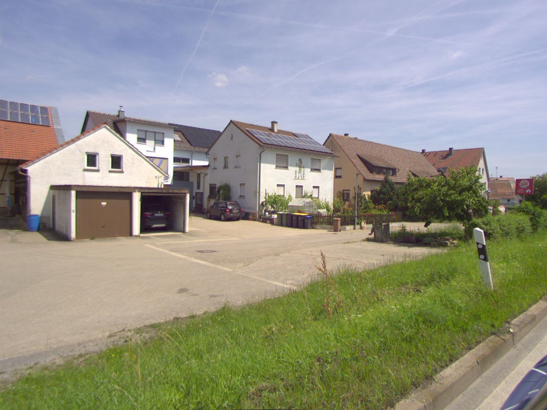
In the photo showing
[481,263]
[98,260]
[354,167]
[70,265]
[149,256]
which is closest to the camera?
[481,263]

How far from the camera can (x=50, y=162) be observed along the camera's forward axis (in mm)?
19960

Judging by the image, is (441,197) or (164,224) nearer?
(441,197)

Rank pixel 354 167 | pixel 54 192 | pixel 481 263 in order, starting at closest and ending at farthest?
pixel 481 263 < pixel 54 192 < pixel 354 167

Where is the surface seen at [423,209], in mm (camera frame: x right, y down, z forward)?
(7260, 214, 16523)

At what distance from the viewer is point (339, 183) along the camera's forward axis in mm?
43813

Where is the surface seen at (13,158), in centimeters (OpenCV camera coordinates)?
(-2054, -353, 2659)

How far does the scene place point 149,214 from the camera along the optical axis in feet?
62.5

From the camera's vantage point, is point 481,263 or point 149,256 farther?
point 149,256

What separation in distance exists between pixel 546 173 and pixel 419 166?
60.8 ft

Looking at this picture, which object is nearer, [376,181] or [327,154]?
[327,154]

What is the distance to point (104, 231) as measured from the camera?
54.7ft

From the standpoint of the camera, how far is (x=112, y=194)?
16830 mm

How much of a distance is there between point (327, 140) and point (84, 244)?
35371mm

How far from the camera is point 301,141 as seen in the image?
35781 millimetres

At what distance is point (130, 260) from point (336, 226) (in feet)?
52.9

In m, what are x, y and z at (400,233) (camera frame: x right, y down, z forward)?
(6.96, 1.48, 18.63)

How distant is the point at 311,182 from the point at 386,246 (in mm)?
19805

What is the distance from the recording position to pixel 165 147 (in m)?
36.6

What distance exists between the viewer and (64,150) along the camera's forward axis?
20.4m

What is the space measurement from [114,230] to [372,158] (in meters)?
35.6

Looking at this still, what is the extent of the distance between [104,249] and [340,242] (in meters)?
11.0

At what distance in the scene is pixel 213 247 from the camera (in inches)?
591
